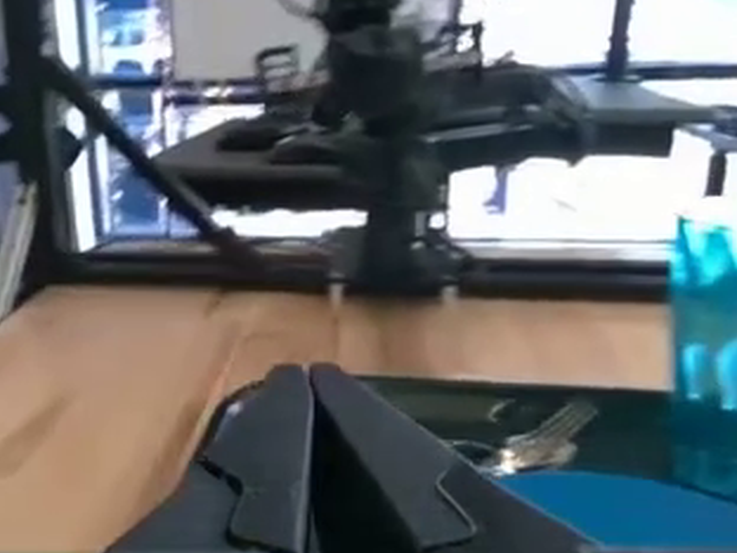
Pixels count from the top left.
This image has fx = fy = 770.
<question>From the camera, how far is the point at column 256, row 171, in centimetres? A rough figure will do. Reply in plain English.</question>
<answer>103 cm.</answer>
<question>how far apart the point at column 466, row 346 and the point at column 142, row 112
Answer in centimetres. A rough figure will do. Reply in plain English.</question>
<answer>Close to 303 cm.</answer>
<question>I'm trying to figure out how much farther back the point at column 34, row 166 is than the point at column 88, row 483. Any idea, in centimetres? A rough figure will do. Reply in plain English.</question>
<answer>Roughly 29 cm.</answer>
<question>Could you work out the distance between the point at column 558, row 535 and the point at column 34, row 166, in centimetres? A rough figure will do. Reply in plain English.</question>
<answer>Estimated: 76 cm.</answer>
<question>Determine whether the point at column 466, row 346 is positioned farther from the camera than the point at column 287, row 204. Yes or no?</question>
<answer>No.</answer>
